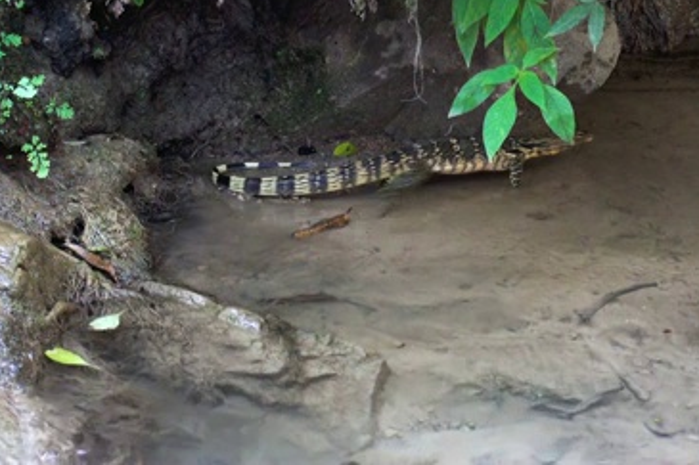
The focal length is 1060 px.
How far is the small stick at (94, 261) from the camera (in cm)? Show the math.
Edge pixels: (64, 242), (119, 278)
Physical size: about 28.8 cm
Size in the image = sqrt((119 - 64)^2 + (278 - 242)^2) = 66 px
Distance from the camera = focal length * physical size / size in the image = 1060 * 28.8 / 66 = 462.5 cm
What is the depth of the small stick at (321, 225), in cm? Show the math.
Edge pixels: (293, 237), (351, 215)
Physical size: about 31.6 cm
Size in the image = sqrt((351 - 293)^2 + (237 - 215)^2) = 62 px
Distance from the camera = focal length * physical size / size in the image = 1060 * 31.6 / 62 = 540.3 cm
